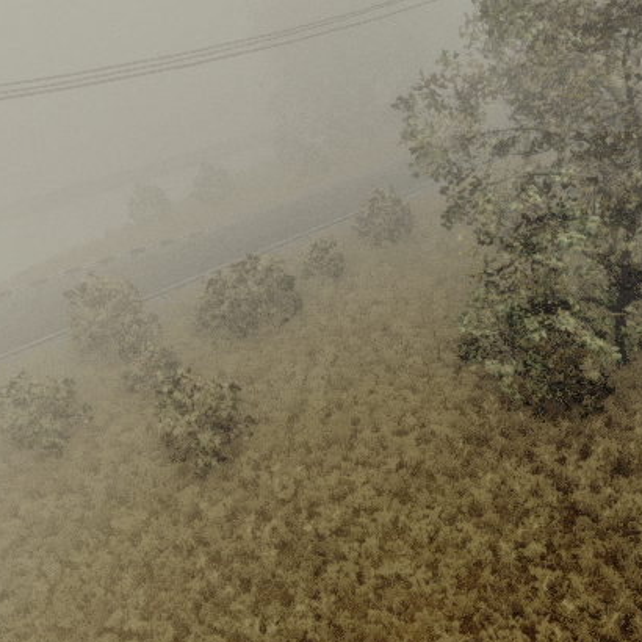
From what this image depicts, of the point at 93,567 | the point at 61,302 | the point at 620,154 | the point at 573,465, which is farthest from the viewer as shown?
the point at 61,302

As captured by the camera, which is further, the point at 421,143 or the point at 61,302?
the point at 61,302

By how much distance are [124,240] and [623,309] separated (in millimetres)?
33963

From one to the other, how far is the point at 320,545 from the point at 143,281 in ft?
70.3

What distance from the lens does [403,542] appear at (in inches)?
456

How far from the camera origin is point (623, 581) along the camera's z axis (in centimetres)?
1011

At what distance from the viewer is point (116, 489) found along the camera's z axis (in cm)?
1462

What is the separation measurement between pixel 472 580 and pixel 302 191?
3389 cm

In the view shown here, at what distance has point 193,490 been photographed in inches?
552

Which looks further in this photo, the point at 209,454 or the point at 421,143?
the point at 209,454

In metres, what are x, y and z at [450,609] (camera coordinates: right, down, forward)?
(2.55, 5.68, 9.72)

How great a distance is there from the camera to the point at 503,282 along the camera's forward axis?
1527cm

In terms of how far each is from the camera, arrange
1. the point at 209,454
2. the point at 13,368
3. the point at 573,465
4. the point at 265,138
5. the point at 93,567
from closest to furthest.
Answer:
the point at 573,465
the point at 93,567
the point at 209,454
the point at 13,368
the point at 265,138

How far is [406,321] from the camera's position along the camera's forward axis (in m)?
19.4

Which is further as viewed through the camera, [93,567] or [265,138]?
[265,138]

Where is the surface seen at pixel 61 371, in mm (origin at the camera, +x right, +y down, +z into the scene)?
(-11116, 2202, 21824)

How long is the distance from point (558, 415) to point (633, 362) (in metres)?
3.66

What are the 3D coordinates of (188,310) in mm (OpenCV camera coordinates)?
(-6358, -477, 24368)

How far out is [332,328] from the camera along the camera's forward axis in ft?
68.0

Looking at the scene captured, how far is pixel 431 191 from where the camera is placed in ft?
111
